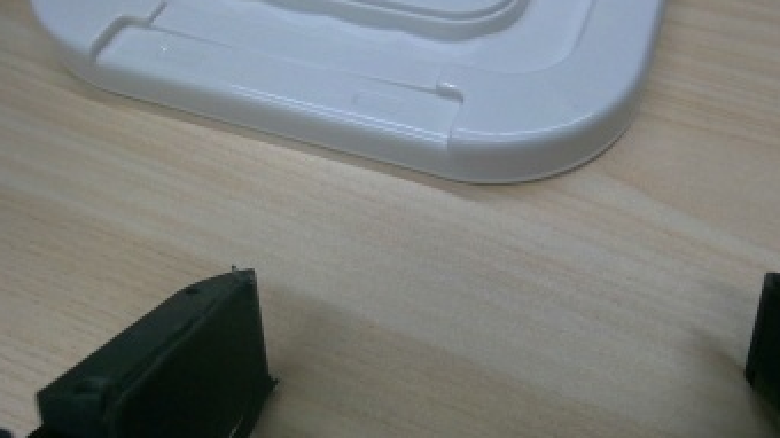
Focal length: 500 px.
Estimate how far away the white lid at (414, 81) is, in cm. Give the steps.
Actual span: about 13.9 cm
Endpoints: (90, 81), (643, 81)
Span in the image = 643 - 90 = 553 px
Distance = focal length * actual span / span in the image = 500 * 13.9 / 553 = 12.6 cm
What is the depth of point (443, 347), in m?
0.100
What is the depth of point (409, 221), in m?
0.113
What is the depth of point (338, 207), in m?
0.115
